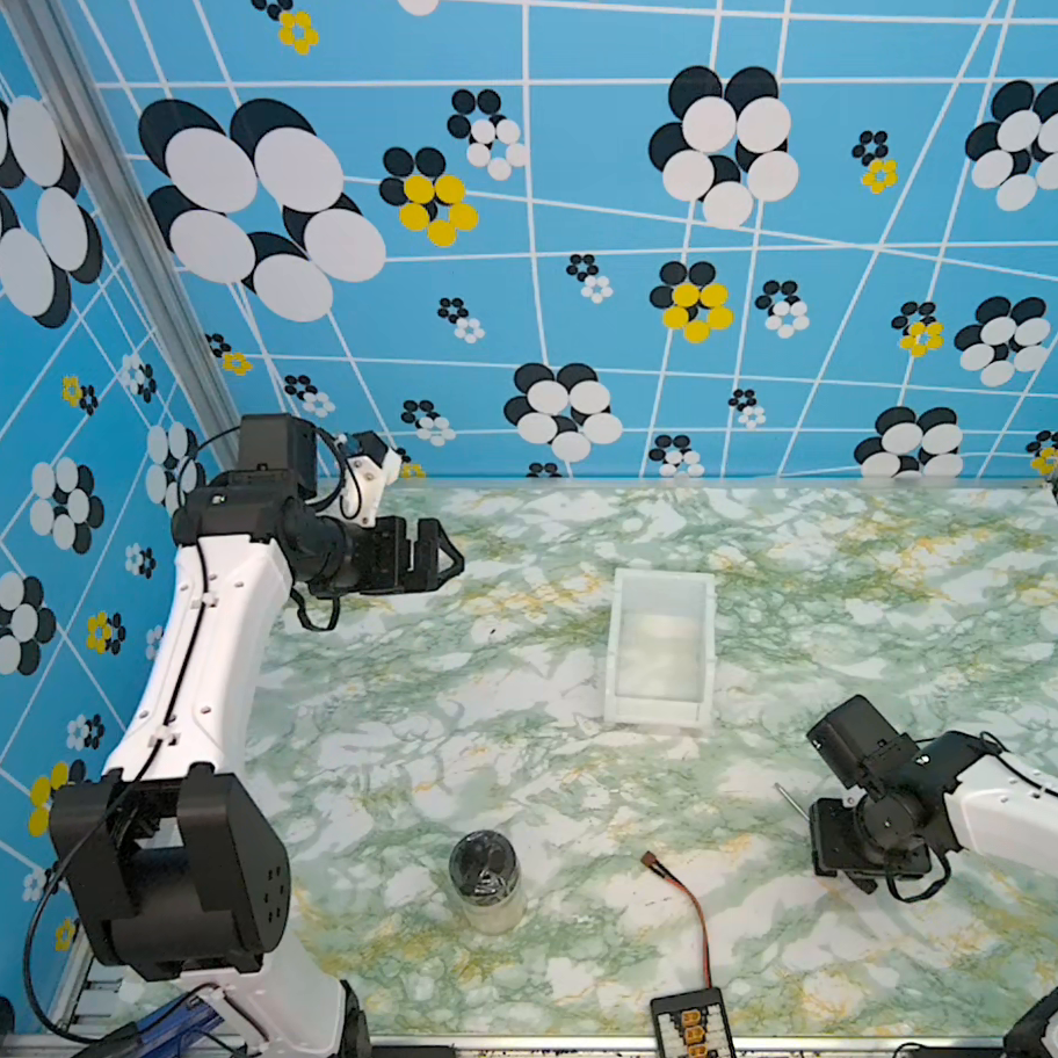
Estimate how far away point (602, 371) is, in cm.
112.6
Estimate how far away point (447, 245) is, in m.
0.992
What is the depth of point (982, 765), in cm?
62.0
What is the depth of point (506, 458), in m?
1.238
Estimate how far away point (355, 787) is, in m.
0.940
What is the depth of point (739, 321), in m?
1.078
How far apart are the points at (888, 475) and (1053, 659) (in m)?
0.360
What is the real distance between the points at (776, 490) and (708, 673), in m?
0.380
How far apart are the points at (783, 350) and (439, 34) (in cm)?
53.5
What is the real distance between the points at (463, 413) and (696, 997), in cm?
77.5
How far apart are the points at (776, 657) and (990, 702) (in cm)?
25.0
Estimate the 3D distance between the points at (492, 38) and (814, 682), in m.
0.769
